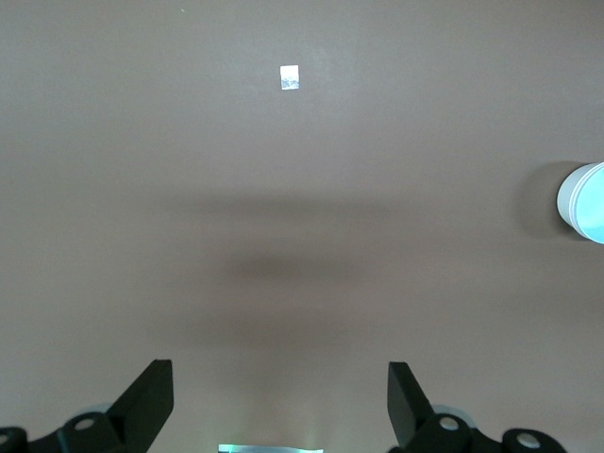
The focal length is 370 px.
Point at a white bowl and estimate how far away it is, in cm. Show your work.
Pixel: (570, 197)
Endpoints: (580, 167), (580, 234)
Apparent size = 234 - 167 = 67 px
Real size ≈ 9.7 cm
Distance = focal length * real size / apparent size = 370 * 9.7 / 67 = 53.6 cm
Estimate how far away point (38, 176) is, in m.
0.536
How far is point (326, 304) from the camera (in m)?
0.600
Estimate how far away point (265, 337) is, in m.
0.617
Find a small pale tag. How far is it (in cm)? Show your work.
Pixel: (291, 78)
Endpoints: (289, 65), (289, 89)
Apparent size = 89 - 65 = 24 px
Real size ≈ 3.1 cm
Distance = focal length * real size / apparent size = 370 * 3.1 / 24 = 47.8 cm
